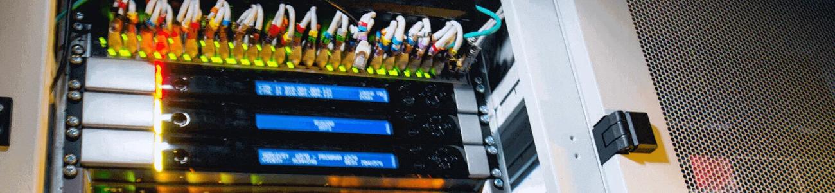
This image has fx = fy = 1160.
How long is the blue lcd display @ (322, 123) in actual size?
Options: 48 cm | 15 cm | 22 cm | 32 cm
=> 15 cm
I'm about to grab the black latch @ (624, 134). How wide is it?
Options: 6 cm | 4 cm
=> 6 cm
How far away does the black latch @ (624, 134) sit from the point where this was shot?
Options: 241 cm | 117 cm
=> 117 cm
